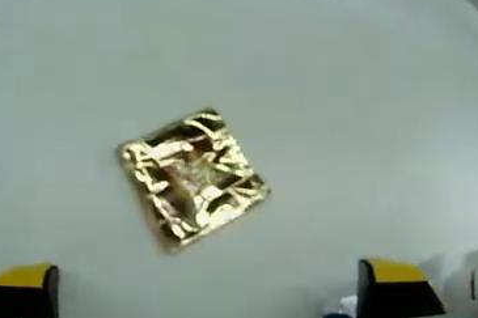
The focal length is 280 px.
Estimate depth: the gold foil sachet.
Approx. 5.8 inches.
Estimate depth: the white table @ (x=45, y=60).
Approx. 6.6 inches.
Tell me how wide the gold foil sachet is.
Approx. 2.5 inches.
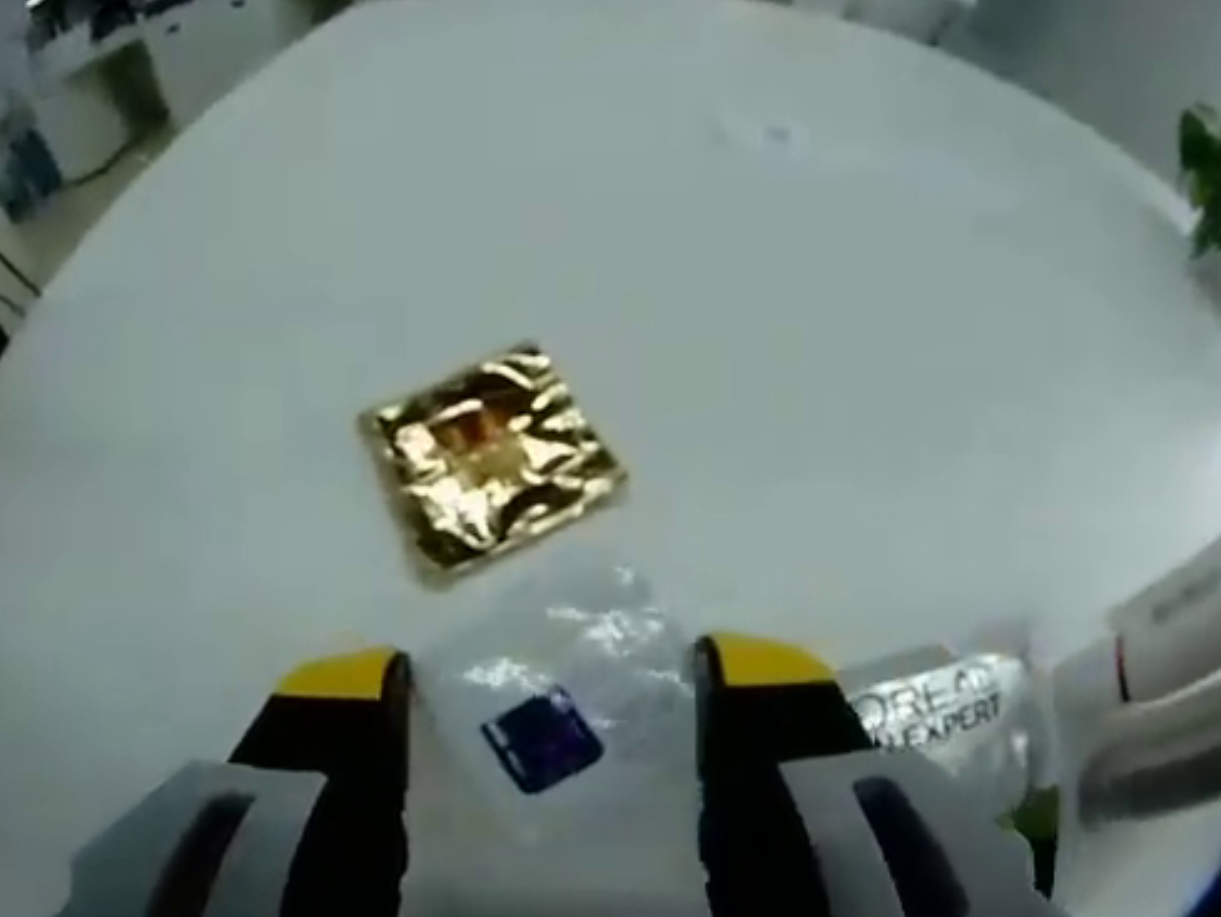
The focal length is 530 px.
Estimate depth: the white worktop.
Approx. 8.2 inches.
Estimate depth: the crumpled gold foil sachet.
Approx. 6.1 inches.
Tell me how wide the crumpled gold foil sachet is.
Approx. 2.5 inches.
